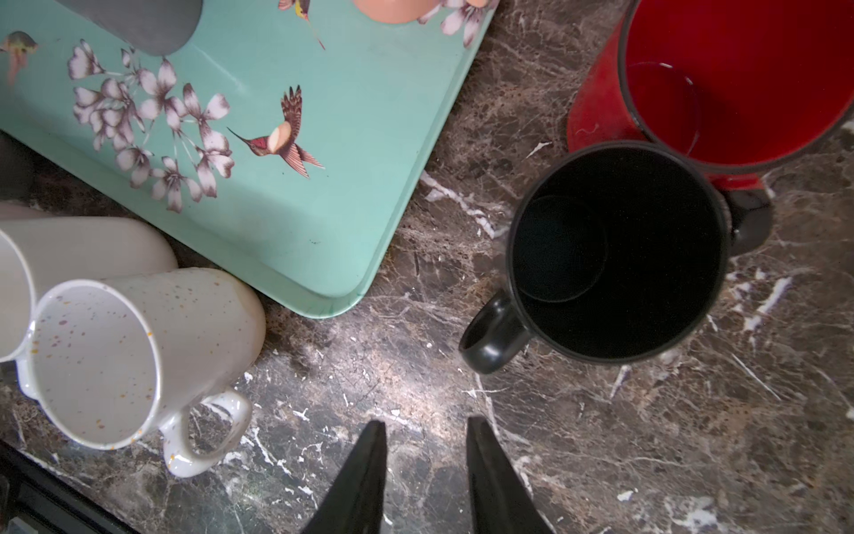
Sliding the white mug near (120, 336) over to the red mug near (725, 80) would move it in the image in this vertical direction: up.
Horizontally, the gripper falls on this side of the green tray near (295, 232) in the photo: right
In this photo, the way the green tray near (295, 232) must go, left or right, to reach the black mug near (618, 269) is right.
